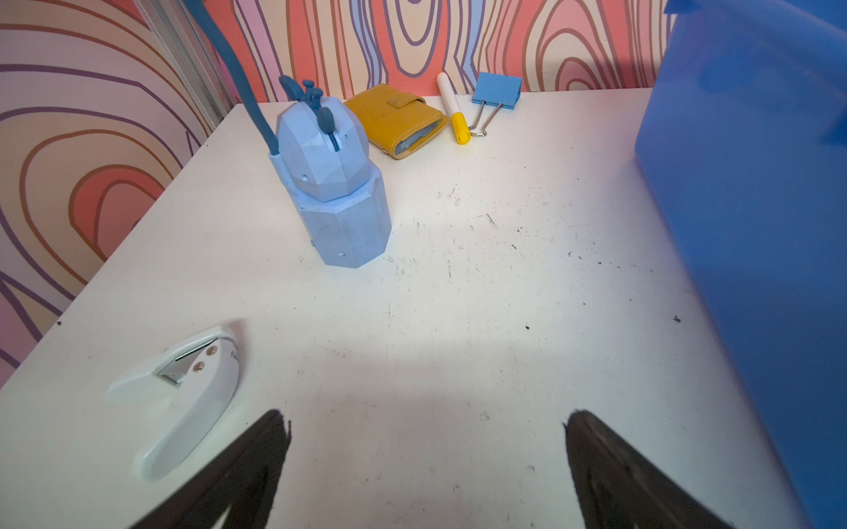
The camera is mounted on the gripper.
1. To push the white hole punch seen at column 184, row 389 aside, should the gripper travel along the right or left part of the frame?
left
2. If the gripper must move toward the blue binder clip seen at column 497, row 89, should it shift left or right in the camera image?
right
3. If the camera pans left, will the basket seen at column 755, row 206 drift toward the middle of the frame?
no
4. If the yellow wallet seen at column 395, row 122 drifted to the left in the image and the white hole punch seen at column 184, row 389 didn't move, would the two get closer horizontally?
yes
5. Moving the basket seen at column 755, row 206 which way, left or right, would make it more off-centre in the picture?
right
6. Rejecting the object shown lower in the frame, which of the blue binder clip seen at column 497, row 89 or the white hole punch seen at column 184, row 389 would be chosen?
the blue binder clip
